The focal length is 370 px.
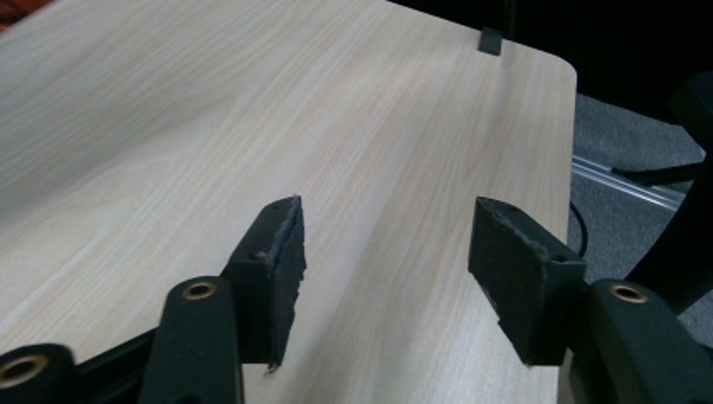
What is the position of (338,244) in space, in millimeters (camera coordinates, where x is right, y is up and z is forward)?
(-9, -23, 193)

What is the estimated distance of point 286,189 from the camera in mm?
211

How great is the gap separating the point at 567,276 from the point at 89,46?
0.338m

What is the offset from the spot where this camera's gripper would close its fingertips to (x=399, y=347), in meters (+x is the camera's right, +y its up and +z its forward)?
(0.010, -0.059, 0.052)

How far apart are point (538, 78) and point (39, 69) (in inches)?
15.12

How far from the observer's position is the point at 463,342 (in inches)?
6.69

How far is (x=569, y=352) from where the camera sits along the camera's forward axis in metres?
0.076

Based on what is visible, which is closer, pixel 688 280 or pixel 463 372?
pixel 463 372

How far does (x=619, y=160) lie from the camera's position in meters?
1.265

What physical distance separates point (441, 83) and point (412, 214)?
5.44 inches

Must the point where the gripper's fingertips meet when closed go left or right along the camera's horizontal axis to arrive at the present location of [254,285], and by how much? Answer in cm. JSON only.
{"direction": "left", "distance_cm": 2.9}

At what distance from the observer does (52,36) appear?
0.891 ft

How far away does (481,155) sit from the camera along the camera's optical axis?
9.80 inches

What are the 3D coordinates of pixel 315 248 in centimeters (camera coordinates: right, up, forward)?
(-2.2, -2.4, 19.1)

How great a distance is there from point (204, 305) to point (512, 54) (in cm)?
35.8

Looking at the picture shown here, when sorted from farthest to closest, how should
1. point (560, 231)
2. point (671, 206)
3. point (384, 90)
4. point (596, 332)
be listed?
point (671, 206)
point (384, 90)
point (560, 231)
point (596, 332)

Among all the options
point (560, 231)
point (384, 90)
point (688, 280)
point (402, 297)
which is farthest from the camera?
point (688, 280)

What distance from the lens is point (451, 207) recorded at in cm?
21.8

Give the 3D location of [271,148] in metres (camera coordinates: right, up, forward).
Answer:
(-0.053, 0.033, 0.229)

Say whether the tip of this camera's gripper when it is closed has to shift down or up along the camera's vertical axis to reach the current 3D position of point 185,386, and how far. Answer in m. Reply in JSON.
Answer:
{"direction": "down", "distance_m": 0.017}

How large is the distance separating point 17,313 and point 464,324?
198 millimetres

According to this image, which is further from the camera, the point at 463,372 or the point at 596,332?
the point at 463,372

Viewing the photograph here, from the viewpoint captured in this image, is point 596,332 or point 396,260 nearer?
point 596,332

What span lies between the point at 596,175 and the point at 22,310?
1392 millimetres

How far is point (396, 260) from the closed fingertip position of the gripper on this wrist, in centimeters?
8.3

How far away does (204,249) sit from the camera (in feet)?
0.598

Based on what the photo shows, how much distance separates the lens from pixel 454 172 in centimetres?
23.6
